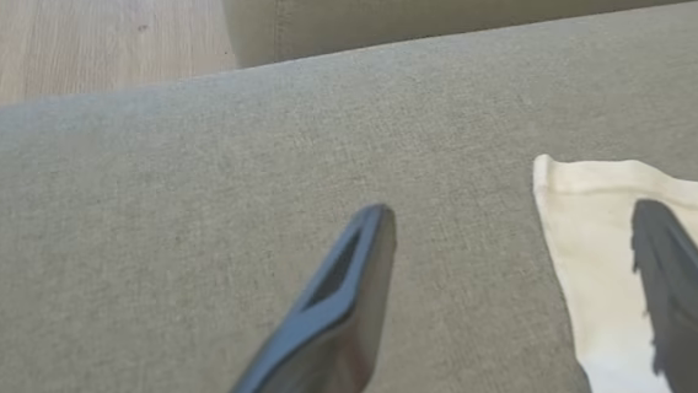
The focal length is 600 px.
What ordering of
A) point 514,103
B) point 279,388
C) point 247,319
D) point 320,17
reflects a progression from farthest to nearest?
1. point 320,17
2. point 514,103
3. point 247,319
4. point 279,388

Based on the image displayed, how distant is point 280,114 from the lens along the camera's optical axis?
0.903ft

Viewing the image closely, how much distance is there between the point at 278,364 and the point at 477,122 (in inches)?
7.88

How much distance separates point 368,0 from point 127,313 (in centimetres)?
28.8

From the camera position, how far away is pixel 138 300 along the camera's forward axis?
233 mm

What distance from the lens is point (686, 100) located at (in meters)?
0.26

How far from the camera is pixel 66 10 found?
0.87m

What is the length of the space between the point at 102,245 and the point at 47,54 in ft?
2.21

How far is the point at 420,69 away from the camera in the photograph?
0.934ft

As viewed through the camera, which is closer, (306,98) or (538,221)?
(538,221)

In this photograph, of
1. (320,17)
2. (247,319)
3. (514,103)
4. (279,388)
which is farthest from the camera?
(320,17)

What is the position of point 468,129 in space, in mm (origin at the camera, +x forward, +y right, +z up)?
(258, 52, 29)

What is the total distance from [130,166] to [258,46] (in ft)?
0.80

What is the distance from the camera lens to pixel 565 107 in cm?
25.9

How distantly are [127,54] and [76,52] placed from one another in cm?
5.9

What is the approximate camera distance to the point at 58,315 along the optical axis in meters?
0.23

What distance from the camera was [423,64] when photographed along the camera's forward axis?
0.29 meters

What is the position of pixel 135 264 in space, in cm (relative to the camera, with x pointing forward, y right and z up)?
(24.0, -7.3, -2.4)

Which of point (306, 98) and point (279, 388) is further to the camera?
point (306, 98)

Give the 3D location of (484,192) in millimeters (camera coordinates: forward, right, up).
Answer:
(239, 54, 2)

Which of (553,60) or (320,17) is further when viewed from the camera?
(320,17)

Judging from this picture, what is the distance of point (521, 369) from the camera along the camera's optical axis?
0.652 feet

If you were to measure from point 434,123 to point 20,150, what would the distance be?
0.17m
